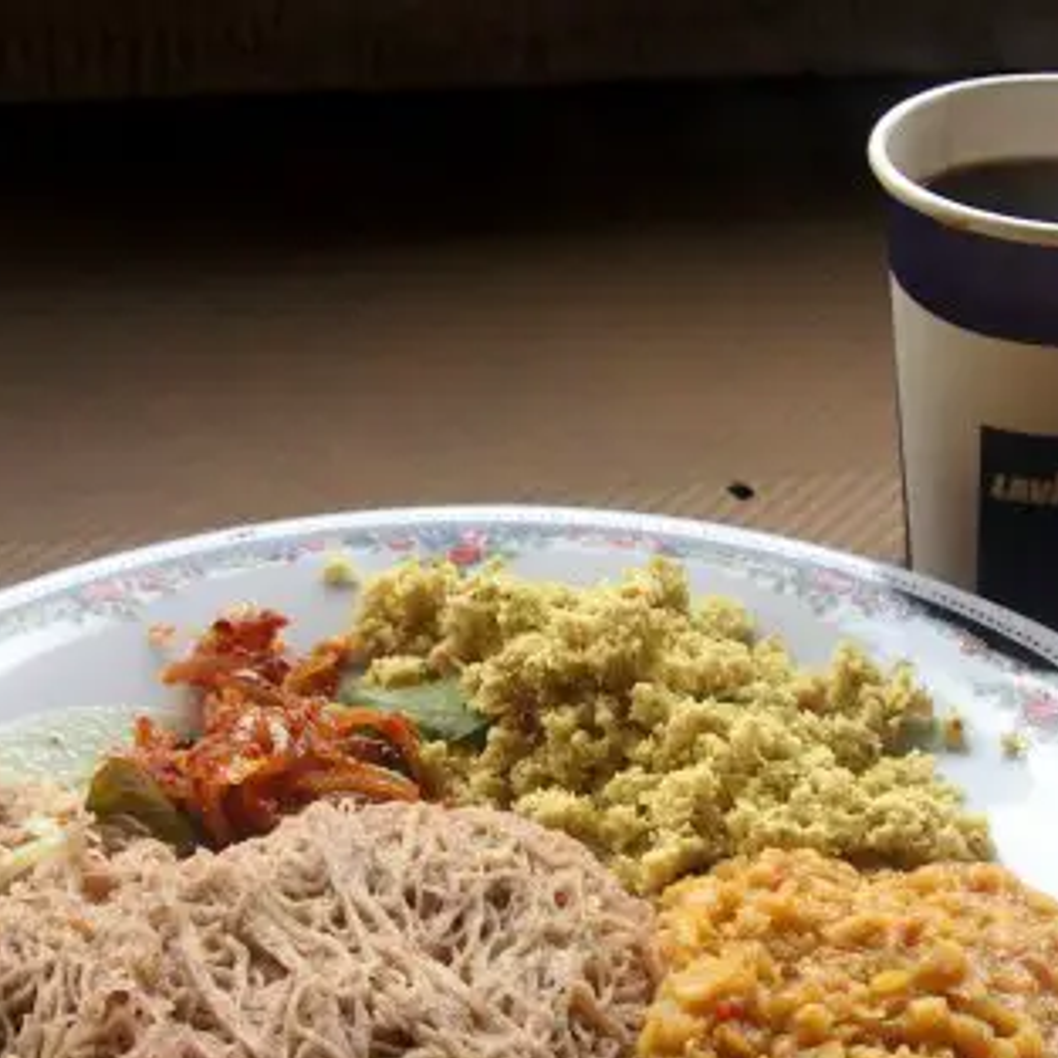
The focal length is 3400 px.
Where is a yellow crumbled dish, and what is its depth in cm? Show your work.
Pixel: (667, 721)
Opposite edges: (356, 627), (985, 823)
Apparent size = sqrt((985 - 356)^2 + (823 - 627)^2) = 659 px
Physical size: about 10.3 cm
Depth = focal length * physical size / apparent size = 3400 * 10.3 / 659 = 53.1 cm
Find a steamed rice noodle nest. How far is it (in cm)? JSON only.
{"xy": [349, 1056], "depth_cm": 47.1}
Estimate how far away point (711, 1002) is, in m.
0.477
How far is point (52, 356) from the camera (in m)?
0.740
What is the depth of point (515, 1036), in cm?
47.6
